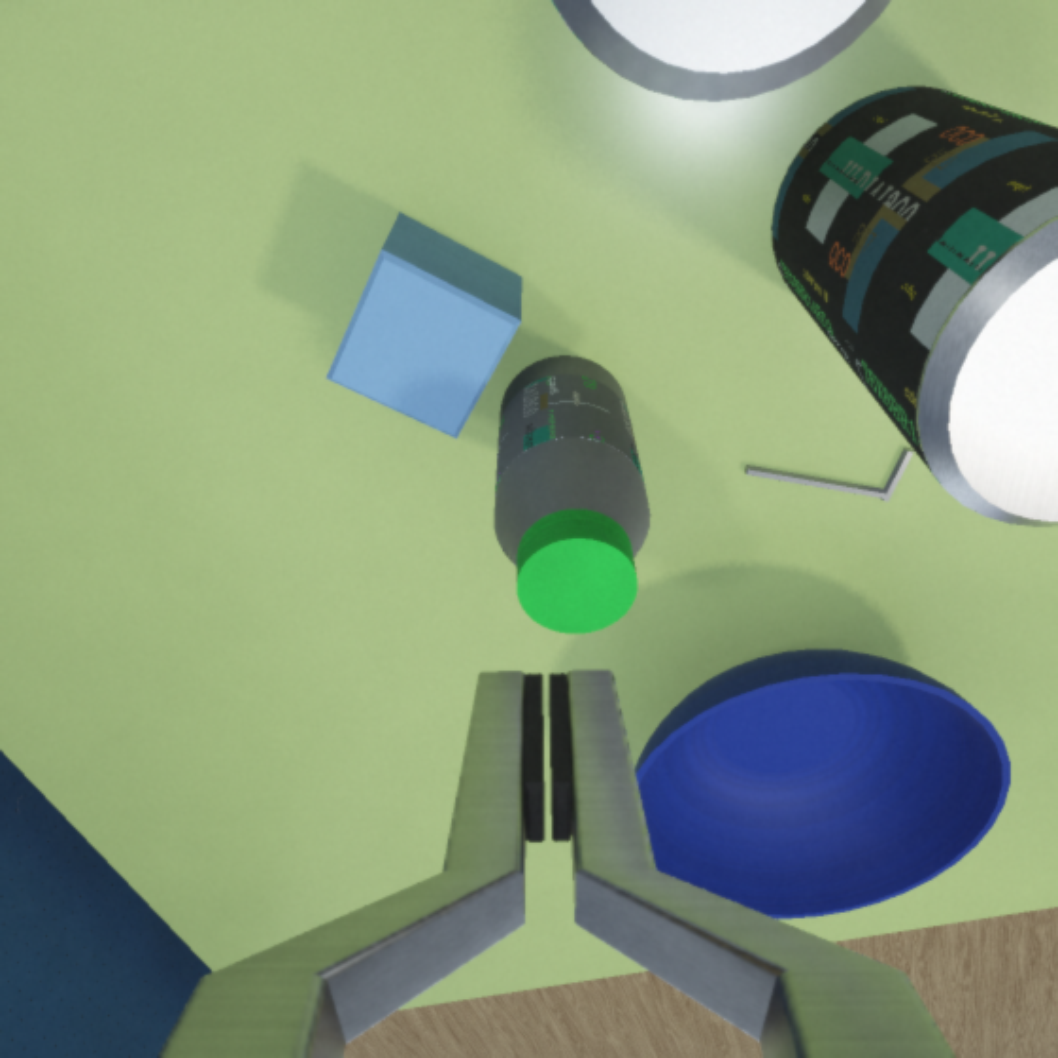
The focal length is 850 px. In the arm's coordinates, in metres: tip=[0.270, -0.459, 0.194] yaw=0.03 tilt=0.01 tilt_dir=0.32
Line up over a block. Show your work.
Block: at (429, 327)
Going straight down, the gripper lands at: (534, 245)
Offset right in the image ≈ -0.028 m
Offset up in the image ≈ -0.009 m
Image right, in the arm's axes = (cos(yaw), sin(yaw)) = (cos(0.03), sin(0.03)) = (1.000, 0.030)
Image up, in the arm's axes = (-sin(yaw), cos(yaw)) = (-0.030, 1.000)
Move = offset right · image right + offset up · image up = -0.028 · (1.000, 0.030) + (-0.009) · (-0.030, 1.000) = (-0.028, -0.010) m
Target = tip + move = (0.270, -0.459) + (-0.028, -0.010) = (0.242, -0.469) m
Length of the move = √((-0.028)² + (-0.010)²) = 0.030 m
Lined up before the move (within 0.02 m)? 0.030 ≥ 0.02, so no
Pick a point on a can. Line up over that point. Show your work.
Can: at (939, 282)
Going straight down, the gripper lands at: (534, 245)
Offset right in the image ≈ 0.073 m
Offset up in the image ≈ 0.023 m (measured parallel to the ground, though from here the point appears below the landing spot)
Image right, in the arm's axes = (cos(yaw), sin(yaw)) = (cos(0.03), sin(0.03)) = (1.000, 0.030)
Image up, in the arm's axes = (-sin(yaw), cos(yaw)) = (-0.030, 1.000)
Move = offset right · image right + offset up · image up = 0.073 · (1.000, 0.030) + 0.023 · (-0.030, 1.000) = (0.072, 0.025) m
Target = tip + move = (0.270, -0.459) + (0.072, 0.025) = (0.342, -0.434) m
Length of the move = √(0.072² + 0.025²) = 0.076 m
Lined up before the move (within 0.02 m)? 0.076 ≥ 0.02, so no
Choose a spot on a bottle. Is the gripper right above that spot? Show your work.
Bottle: at (569, 494)
Going straight down, the gripper lands at: (534, 245)
Offset right in the image ≈ 0.008 m
Offset up in the image ≈ -0.040 m
Image right, in the arm's axes = (cos(yaw), sin(yaw)) = (cos(0.03), sin(0.03)) = (1.000, 0.030)
Image up, in the arm's axes = (-sin(yaw), cos(yaw)) = (-0.030, 1.000)
Move = offset right · image right + offset up · image up = 0.008 · (1.000, 0.030) + (-0.040) · (-0.030, 1.000) = (0.009, -0.040) m
Target = tip + move = (0.270, -0.459) + (0.009, -0.040) = (0.279, -0.499) m
Length of the move = √(0.009² + (-0.040)²) = 0.041 m
Lined up (within 0.02 m)? 0.041 ≥ 0.02, so no
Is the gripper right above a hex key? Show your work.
Hex key: at (837, 484)
Going straight down, the gripper lands at: (534, 245)
Offset right in the image ≈ 0.105 m
Offset up in the image ≈ -0.085 m
Image right, in the arm's axes = (cos(yaw), sin(yaw)) = (cos(0.03), sin(0.03)) = (1.000, 0.030)
Image up, in the arm's axes = (-sin(yaw), cos(yaw)) = (-0.030, 1.000)
Move = offset right · image right + offset up · image up = 0.105 · (1.000, 0.030) + (-0.085) · (-0.030, 1.000) = (0.108, -0.082) m
Target = tip + move = (0.270, -0.459) + (0.108, -0.082) = (0.378, -0.541) m
Length of the move = √(0.108² + (-0.082)²) = 0.136 m
Lined up (within 0.02 m)? 0.136 ≥ 0.02, so no
